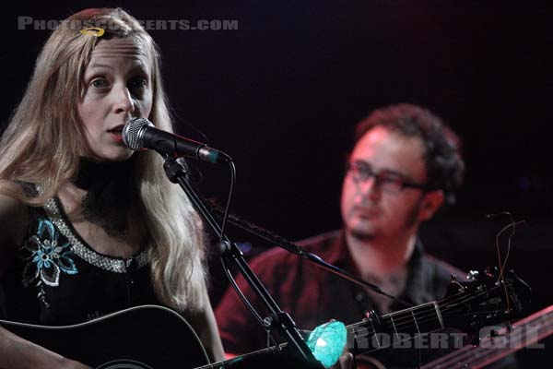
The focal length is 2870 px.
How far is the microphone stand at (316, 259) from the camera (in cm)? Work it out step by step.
Edges: (207, 201), (406, 305)
Physical size parallel to the image plane ≈ 31.6 cm
Size in pixels = √((406 − 207)² + (305 − 201)²) = 225 px
Distance from the camera = focal length × physical size ÷ size in pixels = 2870 × 31.6 ÷ 225 = 403.1 cm
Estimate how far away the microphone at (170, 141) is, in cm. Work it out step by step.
Edges: (122, 137), (230, 158)
Physical size parallel to the image plane ≈ 15.3 cm
Size in pixels = √((230 − 122)² + (158 − 137)²) = 110 px
Distance from the camera = focal length × physical size ÷ size in pixels = 2870 × 15.3 ÷ 110 = 399.2 cm
